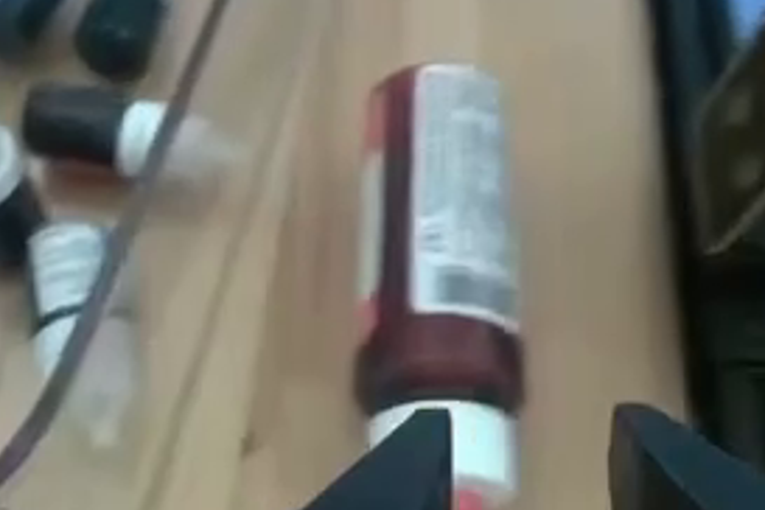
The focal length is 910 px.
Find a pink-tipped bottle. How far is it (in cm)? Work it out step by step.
Pixel: (435, 362)
Edge pixels: (360, 347), (519, 347)
Span in pixels = 519 - 360 = 159 px
Physical span ≈ 3.1 cm
Distance = focal length * physical span / span in pixels = 910 * 3.1 / 159 = 17.7 cm
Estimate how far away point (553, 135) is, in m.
0.250
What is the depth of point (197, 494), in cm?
18.7
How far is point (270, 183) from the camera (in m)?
0.230
